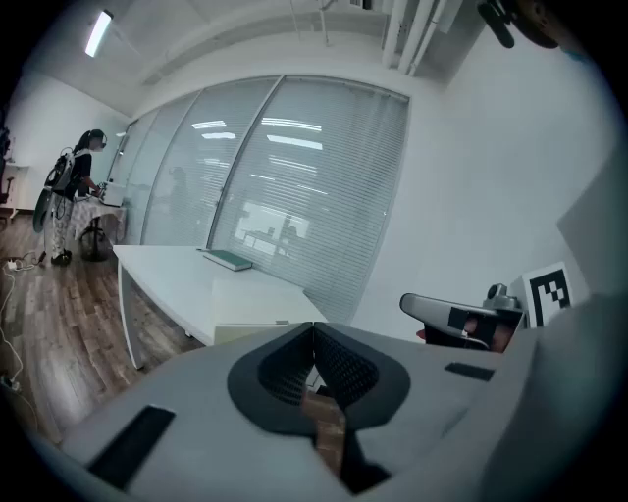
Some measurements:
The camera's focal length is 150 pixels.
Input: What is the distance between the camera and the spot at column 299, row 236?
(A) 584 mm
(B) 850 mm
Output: (B) 850 mm
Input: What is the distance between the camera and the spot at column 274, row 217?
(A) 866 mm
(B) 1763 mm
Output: (A) 866 mm
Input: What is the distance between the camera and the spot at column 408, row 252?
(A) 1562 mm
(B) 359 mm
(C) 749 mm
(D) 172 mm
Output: (C) 749 mm
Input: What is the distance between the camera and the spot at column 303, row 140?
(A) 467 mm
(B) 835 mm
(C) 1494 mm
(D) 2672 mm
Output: (B) 835 mm
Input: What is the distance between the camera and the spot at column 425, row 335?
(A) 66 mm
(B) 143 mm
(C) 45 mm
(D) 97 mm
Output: (B) 143 mm
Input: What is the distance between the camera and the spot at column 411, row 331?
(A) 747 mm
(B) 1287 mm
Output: (A) 747 mm
